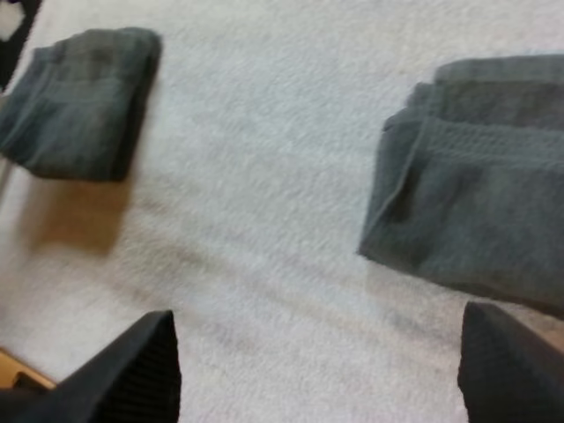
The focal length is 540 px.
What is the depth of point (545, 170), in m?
0.36
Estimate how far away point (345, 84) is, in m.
0.46
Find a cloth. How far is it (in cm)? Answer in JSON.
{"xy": [71, 118], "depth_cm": 53.8}
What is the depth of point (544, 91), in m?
0.38
